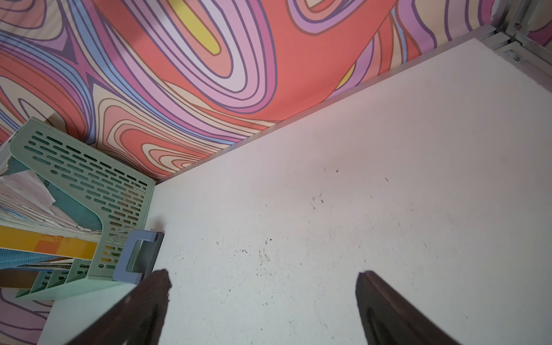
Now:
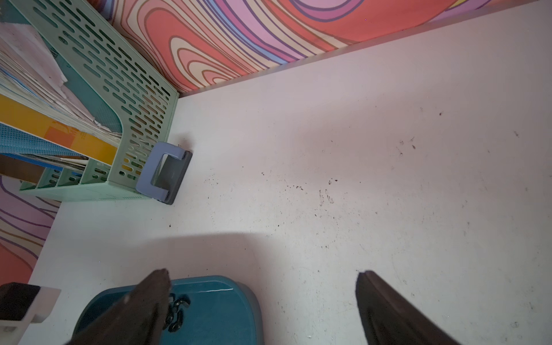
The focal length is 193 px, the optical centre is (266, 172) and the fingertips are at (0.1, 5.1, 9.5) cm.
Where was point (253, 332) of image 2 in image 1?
out of view
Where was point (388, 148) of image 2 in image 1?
[304, 205]
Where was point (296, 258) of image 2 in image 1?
[244, 320]
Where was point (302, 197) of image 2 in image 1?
[246, 259]
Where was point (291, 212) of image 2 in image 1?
[239, 275]
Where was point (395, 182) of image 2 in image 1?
[312, 233]
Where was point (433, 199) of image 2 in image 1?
[339, 244]
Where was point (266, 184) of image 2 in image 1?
[220, 252]
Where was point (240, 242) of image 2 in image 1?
[200, 313]
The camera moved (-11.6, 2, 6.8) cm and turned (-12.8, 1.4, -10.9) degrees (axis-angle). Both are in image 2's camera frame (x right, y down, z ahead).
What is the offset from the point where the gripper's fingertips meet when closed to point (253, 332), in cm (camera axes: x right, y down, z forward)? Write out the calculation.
Match in image 1: out of view, so can't triangulate
Depth by eye ≈ 22.1 cm
Right of the camera ≈ -1.5 cm
Down from the camera ≈ 17.1 cm
From the fingertips = (right, down, depth) - fingertips = (-1.5, 17.1, 22.1) - (0.1, 5.1, 9.5) = (-1.6, 12.0, 12.6) cm
Would closing now pinch that exact spot? no
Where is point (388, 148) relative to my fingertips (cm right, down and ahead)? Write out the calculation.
Match in image 1: (304, 205)
Lens distortion: small
Corrected for the turn = (304, 205) rotated by (12.8, -1.4, 10.9) degrees = (296, 168)
Disparity in x = 296 - 388 = -92 px
Pixels from centre = 296 - 266 = 30 px
Depth = (focal length · move right - pixels from centre · move ahead) / disparity = (193 · (-11.6) - 30 · 6.8) / (-92) = (-2238.8 - 204) / (-92) = -2442.8 / (-92) = 26.6 cm
Right of the camera ≈ 16.8 cm
Down from the camera ≈ -3.1 cm
From the fingertips = (right, down, depth) - fingertips = (16.8, -3.1, 26.6) - (0.1, 5.1, 9.5) = (16.7, -8.2, 17.1) cm
Would closing now pinch that exact spot? no
